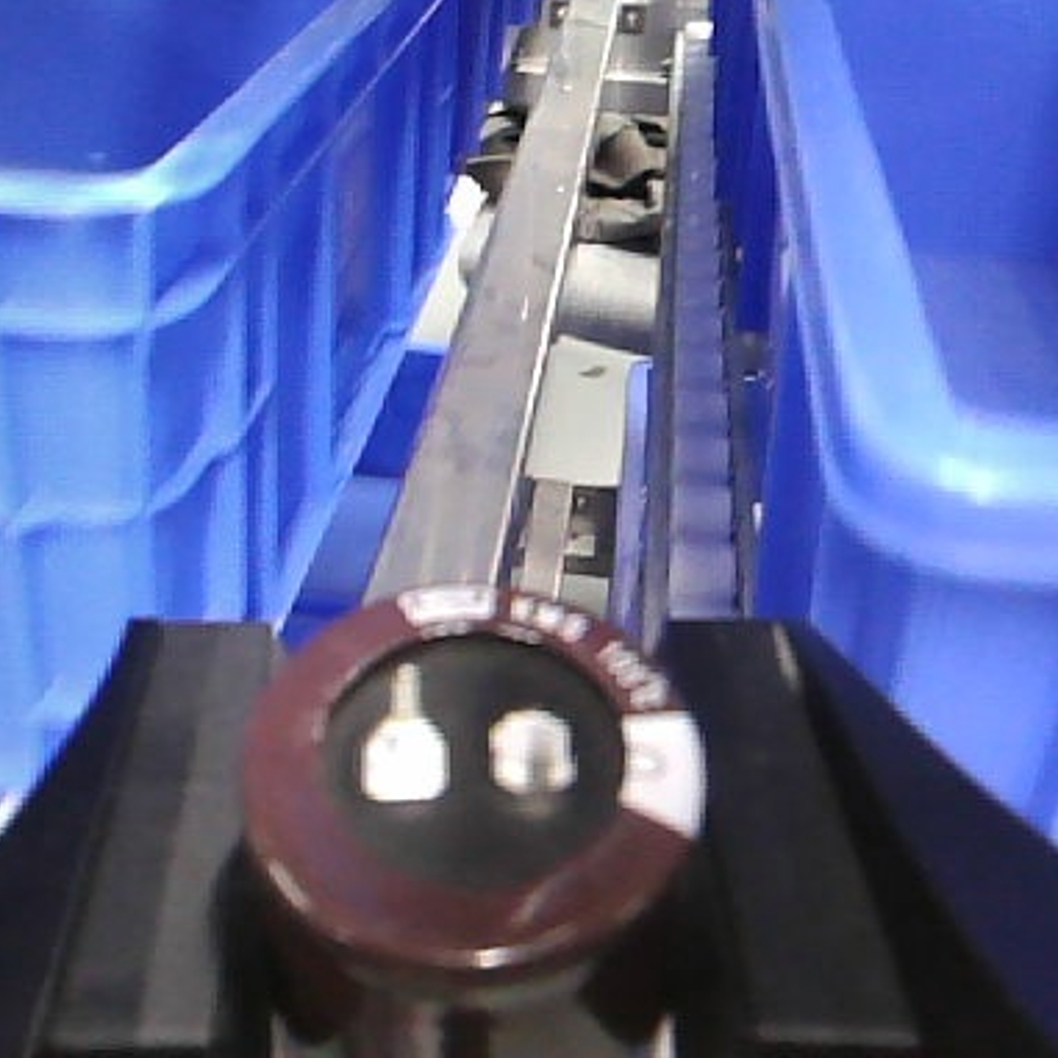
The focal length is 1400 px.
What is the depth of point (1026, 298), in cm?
60.9
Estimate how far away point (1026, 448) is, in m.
0.199
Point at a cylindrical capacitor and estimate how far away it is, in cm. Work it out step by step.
Location: (476, 781)
Endpoints: (248, 821), (698, 821)
Size in pixels = 698 - 248 = 450 px
True size: about 2.6 cm
Distance from the camera = focal length * true size / size in pixels = 1400 * 2.6 / 450 = 8.1 cm
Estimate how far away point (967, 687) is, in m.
0.229
